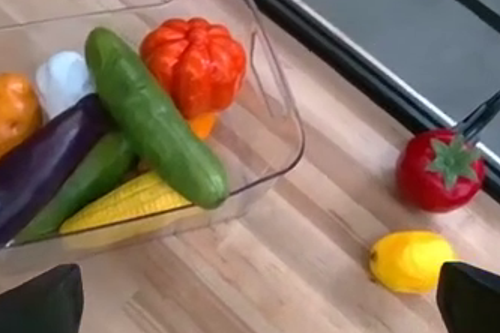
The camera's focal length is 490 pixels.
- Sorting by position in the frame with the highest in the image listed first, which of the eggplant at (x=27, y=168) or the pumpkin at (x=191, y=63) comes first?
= the pumpkin
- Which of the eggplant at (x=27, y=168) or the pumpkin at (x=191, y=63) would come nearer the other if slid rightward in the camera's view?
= the eggplant
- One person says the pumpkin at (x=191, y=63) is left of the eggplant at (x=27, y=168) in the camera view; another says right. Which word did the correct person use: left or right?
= right
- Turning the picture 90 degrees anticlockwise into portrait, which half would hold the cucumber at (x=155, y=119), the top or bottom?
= bottom
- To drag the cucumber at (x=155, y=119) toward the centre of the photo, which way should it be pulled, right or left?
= right
